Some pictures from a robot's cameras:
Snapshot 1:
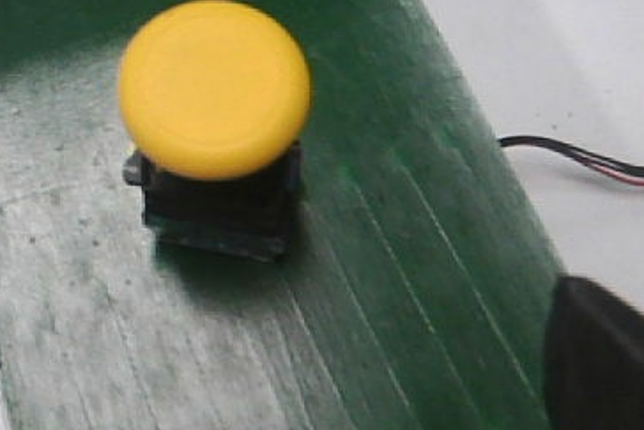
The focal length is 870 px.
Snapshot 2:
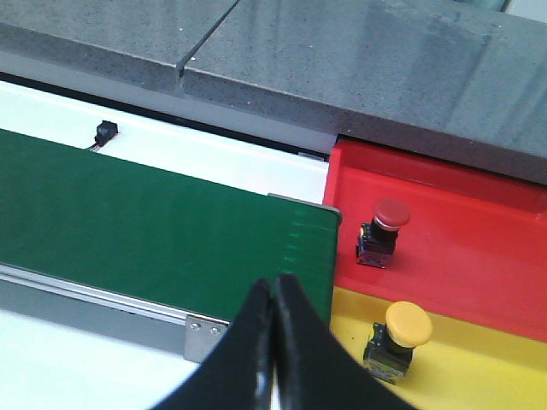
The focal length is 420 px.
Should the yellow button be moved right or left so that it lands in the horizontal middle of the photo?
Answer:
Left.
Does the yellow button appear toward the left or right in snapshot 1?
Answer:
Left.
